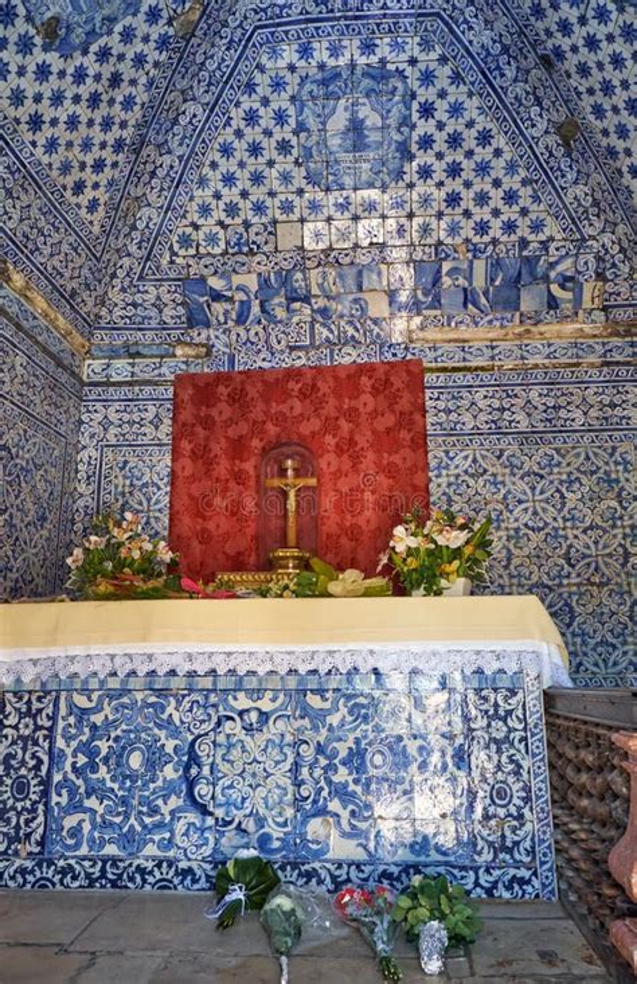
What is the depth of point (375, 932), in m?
2.66
